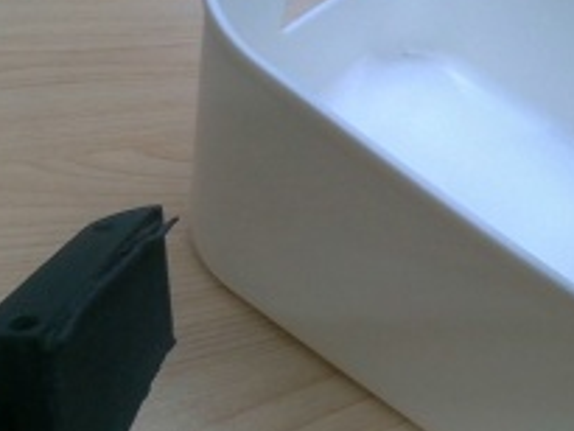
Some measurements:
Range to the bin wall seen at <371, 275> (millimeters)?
153 mm.
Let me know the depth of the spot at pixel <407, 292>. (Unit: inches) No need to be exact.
6 in.
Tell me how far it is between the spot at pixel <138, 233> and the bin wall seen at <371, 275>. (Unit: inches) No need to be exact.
3 in.
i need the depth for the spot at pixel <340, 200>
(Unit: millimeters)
142 mm.
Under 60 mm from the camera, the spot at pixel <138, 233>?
No.
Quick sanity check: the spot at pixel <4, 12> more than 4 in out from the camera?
Yes.
